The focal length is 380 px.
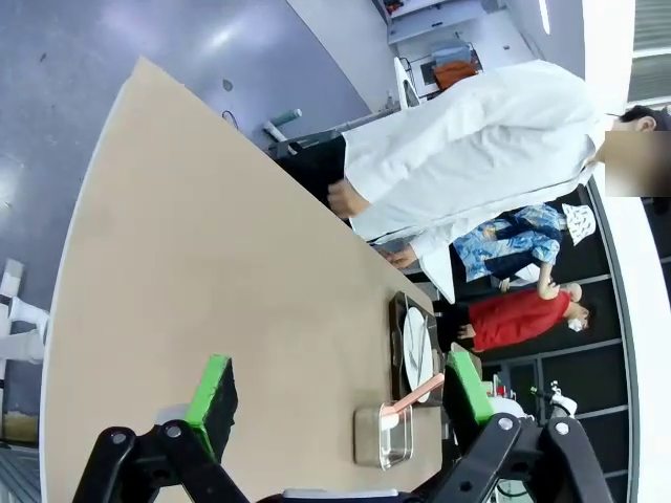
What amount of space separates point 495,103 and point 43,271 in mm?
1228

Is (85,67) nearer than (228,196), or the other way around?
(228,196)

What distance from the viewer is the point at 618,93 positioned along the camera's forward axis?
2.658m

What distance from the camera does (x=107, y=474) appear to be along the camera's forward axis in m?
0.070

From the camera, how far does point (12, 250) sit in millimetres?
781

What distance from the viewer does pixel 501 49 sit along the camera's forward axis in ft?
10.815

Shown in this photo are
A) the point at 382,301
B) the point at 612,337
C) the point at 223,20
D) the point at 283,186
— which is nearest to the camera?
the point at 283,186

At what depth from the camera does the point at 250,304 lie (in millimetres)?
463

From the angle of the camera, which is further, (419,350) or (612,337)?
(612,337)

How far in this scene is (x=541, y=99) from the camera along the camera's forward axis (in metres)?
0.664

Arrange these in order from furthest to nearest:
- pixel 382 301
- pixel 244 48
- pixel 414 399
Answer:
pixel 244 48, pixel 382 301, pixel 414 399

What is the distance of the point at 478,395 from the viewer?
11.0 cm

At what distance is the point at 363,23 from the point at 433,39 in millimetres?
932

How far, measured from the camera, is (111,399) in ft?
0.883

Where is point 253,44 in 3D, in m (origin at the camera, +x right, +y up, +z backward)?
(-0.509, 1.326, -2.081)

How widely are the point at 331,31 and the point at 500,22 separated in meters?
1.865

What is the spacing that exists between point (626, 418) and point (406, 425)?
415.0 centimetres

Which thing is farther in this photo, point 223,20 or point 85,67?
point 223,20

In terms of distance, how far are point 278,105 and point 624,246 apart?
4.018 m

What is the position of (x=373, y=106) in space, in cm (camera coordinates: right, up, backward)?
(43.5, 169.4, -403.3)

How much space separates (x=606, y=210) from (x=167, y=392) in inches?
194.24

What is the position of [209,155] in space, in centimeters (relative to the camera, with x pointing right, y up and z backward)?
(-15.5, 12.6, -44.2)

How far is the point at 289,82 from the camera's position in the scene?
242.1 cm
